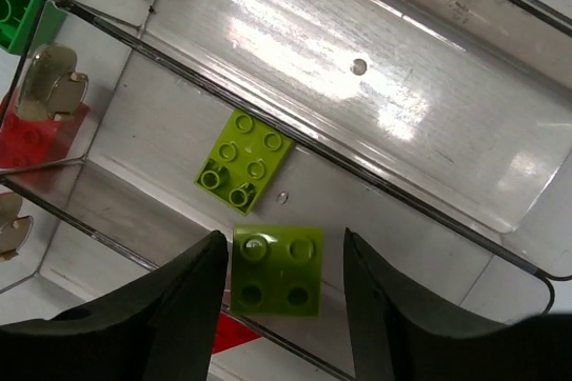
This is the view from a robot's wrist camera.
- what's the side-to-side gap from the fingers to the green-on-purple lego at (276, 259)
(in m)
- 0.003m to the left
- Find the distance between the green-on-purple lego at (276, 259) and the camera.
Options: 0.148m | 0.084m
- 0.148m
